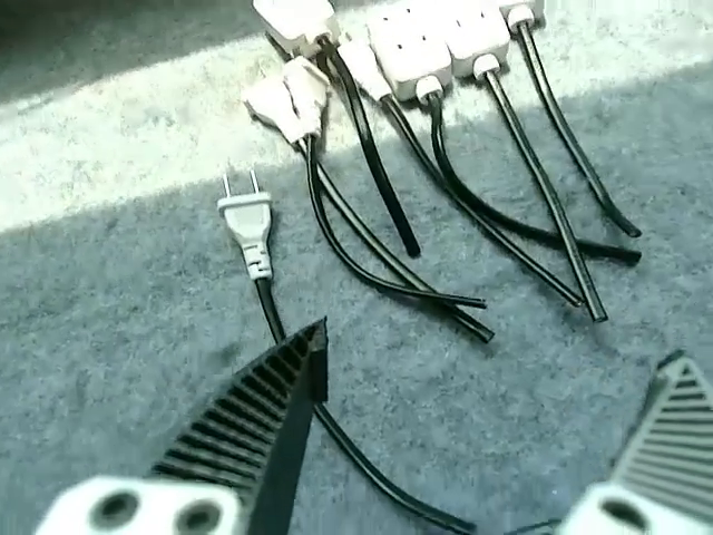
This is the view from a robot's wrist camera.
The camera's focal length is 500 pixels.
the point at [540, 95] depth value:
22.9 cm
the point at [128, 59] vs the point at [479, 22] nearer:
the point at [479, 22]
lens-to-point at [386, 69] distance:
23.4 cm
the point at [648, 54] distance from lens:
23.1 cm
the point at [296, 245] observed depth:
22.0 cm
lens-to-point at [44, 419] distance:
20.7 cm
